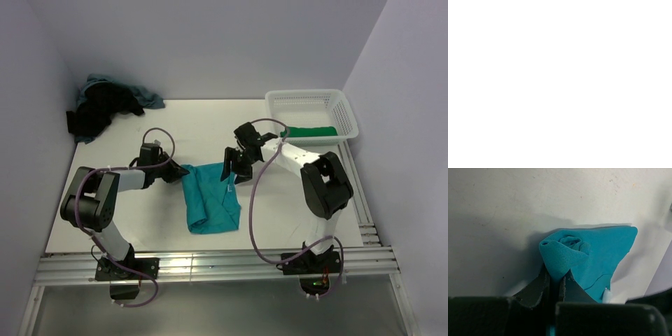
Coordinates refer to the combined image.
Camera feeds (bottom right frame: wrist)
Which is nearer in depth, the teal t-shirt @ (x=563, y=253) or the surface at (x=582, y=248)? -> teal t-shirt @ (x=563, y=253)
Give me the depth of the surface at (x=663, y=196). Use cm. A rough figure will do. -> 33
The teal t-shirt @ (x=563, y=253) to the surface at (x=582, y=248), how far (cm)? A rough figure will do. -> 4
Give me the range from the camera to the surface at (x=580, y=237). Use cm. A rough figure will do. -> 17
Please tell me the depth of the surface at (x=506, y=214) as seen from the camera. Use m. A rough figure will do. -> 0.11
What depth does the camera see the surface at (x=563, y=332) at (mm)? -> 30
